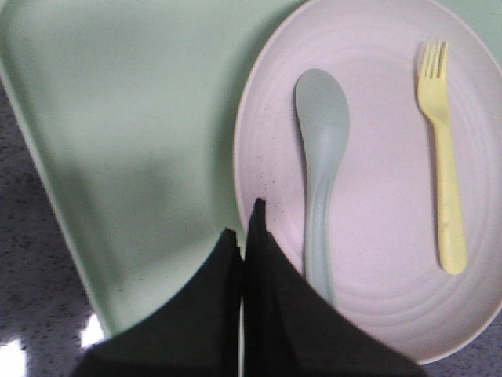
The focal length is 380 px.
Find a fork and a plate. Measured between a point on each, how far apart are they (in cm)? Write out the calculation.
Fork: pixel (442, 189), depth ~ 27.0 cm
Plate: pixel (376, 118), depth ~ 26.5 cm
Offset across the image ~ 6.8 cm
Depth offset = 27.0 - 26.5 = 0.5 cm
Distance = sqrt(offset across the image**2 + depth offset**2) = sqrt(6.8**2 + 0.5**2) = 6.8 cm
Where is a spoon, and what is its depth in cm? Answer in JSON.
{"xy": [321, 157], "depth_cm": 23.3}
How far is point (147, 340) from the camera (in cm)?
6.1
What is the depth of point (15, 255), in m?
0.18
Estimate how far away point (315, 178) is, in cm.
23.4
